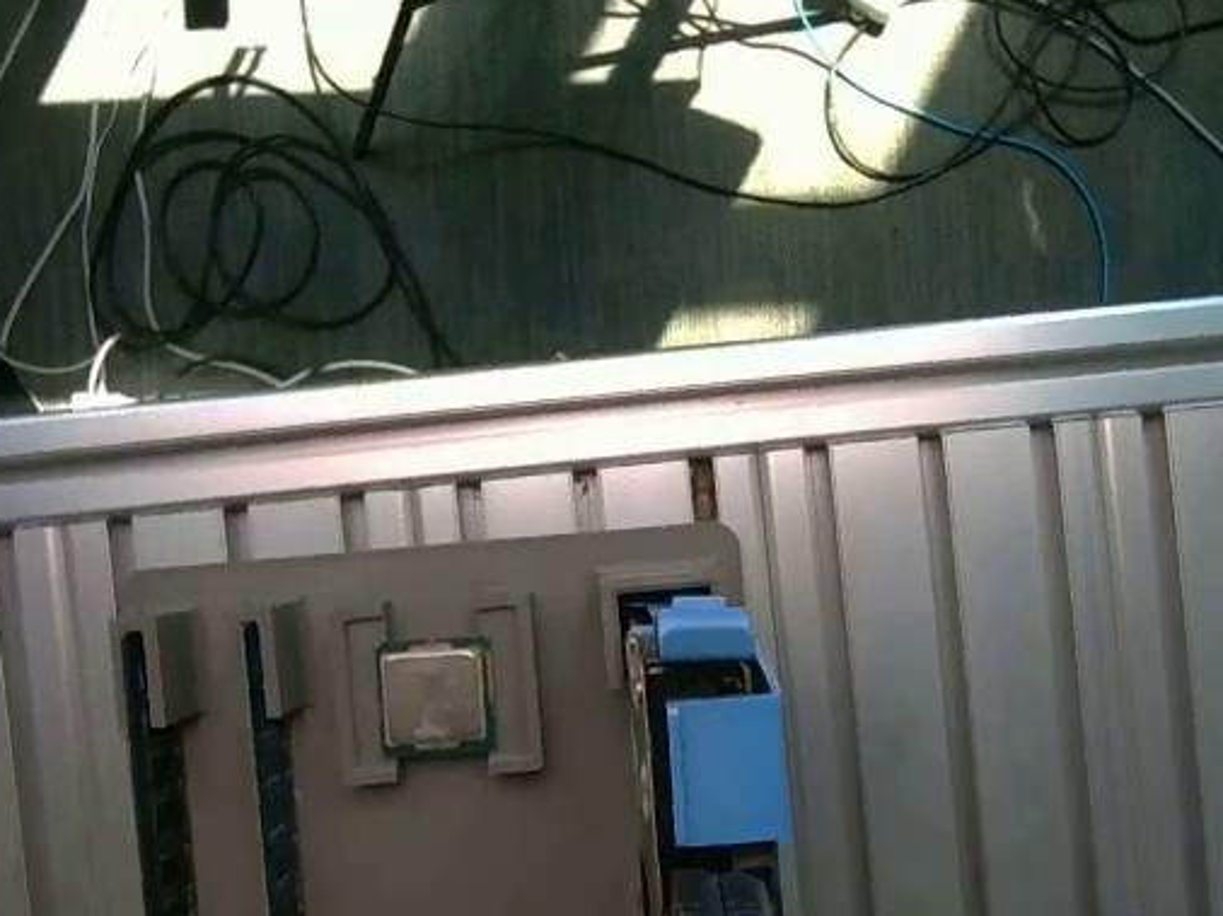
The disk lies at roughly 169 millimetres from the camera.
The z-distance from the camera to the small square chip is 305 millimetres.
For the small square chip, the width is 35 millimetres.
The distance separating the grey holder at (496, 900) and the disk at (723, 755) is roughly 182 millimetres.
